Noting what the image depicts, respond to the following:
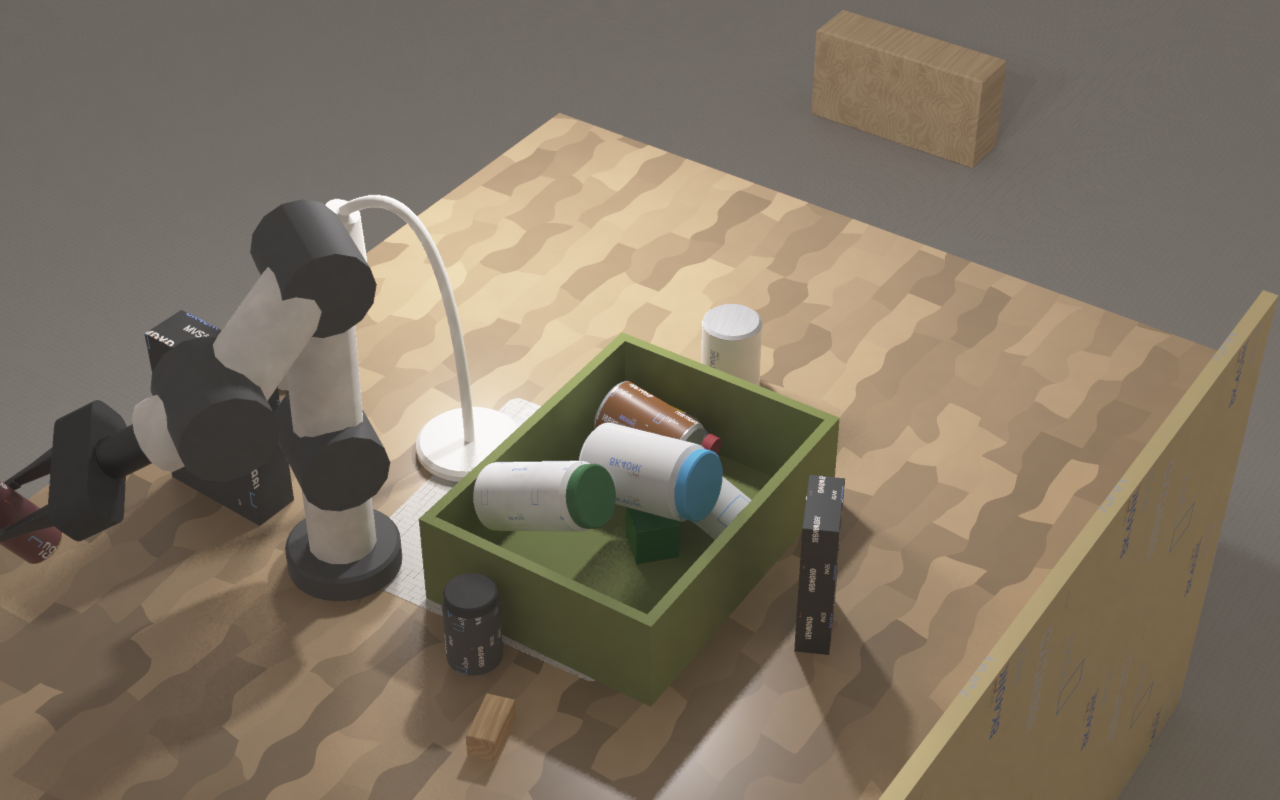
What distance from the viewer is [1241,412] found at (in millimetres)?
2606

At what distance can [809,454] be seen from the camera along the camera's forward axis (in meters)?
2.280

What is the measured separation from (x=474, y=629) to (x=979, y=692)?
526 millimetres

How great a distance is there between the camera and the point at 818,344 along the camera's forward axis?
2629mm

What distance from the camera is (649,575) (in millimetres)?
2289

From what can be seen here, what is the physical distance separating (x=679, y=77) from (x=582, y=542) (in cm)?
227.9

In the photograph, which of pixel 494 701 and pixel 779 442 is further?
pixel 779 442

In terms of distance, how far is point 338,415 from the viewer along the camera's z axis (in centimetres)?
212.9

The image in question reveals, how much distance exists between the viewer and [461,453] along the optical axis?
7.976 ft

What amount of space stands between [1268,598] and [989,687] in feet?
4.298

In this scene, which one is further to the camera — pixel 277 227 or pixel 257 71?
pixel 257 71

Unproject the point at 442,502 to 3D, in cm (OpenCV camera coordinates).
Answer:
(-21.6, 11.2, 221.0)

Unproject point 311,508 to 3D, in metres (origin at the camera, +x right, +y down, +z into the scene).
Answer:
(-0.360, 0.119, 2.215)

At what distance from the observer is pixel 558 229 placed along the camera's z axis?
2836 mm

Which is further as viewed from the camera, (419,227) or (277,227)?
(419,227)

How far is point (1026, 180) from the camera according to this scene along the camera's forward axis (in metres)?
4.107

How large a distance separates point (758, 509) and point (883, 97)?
2.137 meters
